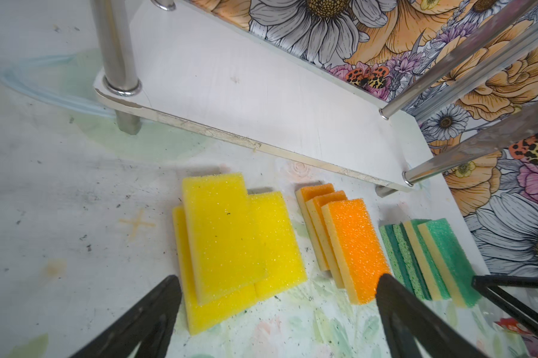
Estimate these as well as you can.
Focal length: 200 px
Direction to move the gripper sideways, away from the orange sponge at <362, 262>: left.
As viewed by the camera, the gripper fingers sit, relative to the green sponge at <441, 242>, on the left.
